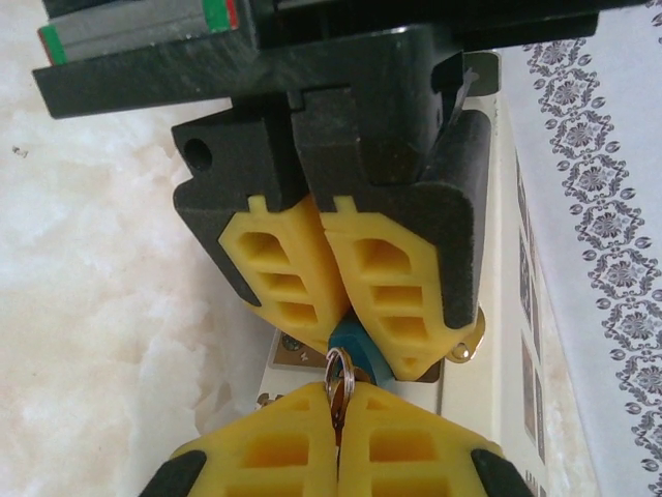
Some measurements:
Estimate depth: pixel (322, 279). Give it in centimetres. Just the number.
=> 8.8
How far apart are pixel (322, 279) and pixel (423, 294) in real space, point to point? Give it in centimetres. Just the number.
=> 2.2
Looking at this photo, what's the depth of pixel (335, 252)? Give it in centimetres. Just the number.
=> 7.7
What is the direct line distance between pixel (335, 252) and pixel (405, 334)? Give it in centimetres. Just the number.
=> 3.0
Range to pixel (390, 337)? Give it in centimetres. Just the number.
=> 9.4
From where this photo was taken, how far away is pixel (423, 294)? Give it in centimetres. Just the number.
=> 7.9
